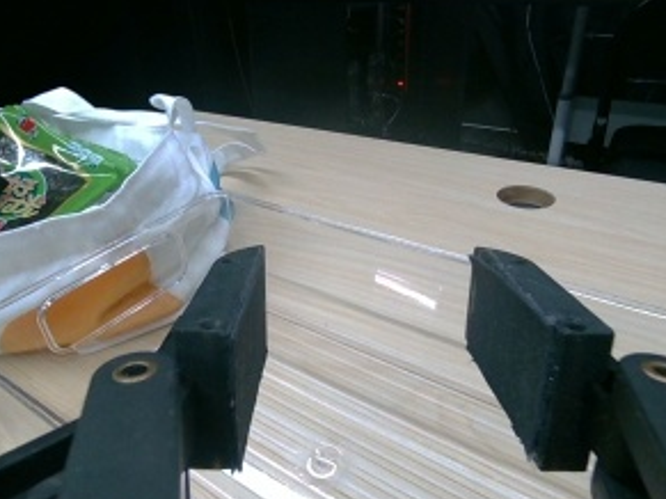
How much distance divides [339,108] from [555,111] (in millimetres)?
833

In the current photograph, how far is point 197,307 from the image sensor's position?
7.9 cm

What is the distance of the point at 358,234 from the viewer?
15.88 inches

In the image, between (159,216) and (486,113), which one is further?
(486,113)

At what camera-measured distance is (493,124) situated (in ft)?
6.819

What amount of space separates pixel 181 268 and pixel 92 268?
6.3 centimetres

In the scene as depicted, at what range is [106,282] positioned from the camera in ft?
0.885

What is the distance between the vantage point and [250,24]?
5.305 ft

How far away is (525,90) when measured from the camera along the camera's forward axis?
1912 millimetres

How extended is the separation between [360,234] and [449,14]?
1.675 meters

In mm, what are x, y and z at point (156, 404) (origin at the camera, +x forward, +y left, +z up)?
(62, 22, -19)

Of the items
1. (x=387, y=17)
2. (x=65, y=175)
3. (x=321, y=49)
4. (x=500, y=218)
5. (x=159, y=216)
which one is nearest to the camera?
(x=159, y=216)

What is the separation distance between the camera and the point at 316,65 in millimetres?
1645

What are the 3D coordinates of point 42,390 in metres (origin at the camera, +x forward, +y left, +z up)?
(0.273, 0.162, -0.079)

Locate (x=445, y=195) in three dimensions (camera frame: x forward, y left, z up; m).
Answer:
(0.460, -0.103, 0.049)

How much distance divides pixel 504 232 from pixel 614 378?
1.121 feet

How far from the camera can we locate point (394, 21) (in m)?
1.912

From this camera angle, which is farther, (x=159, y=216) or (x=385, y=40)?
(x=385, y=40)

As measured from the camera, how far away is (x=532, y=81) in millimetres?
1874

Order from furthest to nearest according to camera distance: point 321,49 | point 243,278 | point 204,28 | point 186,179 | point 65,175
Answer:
point 321,49 > point 204,28 > point 65,175 > point 186,179 > point 243,278

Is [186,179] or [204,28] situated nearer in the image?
[186,179]

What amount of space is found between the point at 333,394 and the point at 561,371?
199mm

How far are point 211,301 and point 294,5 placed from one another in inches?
66.08
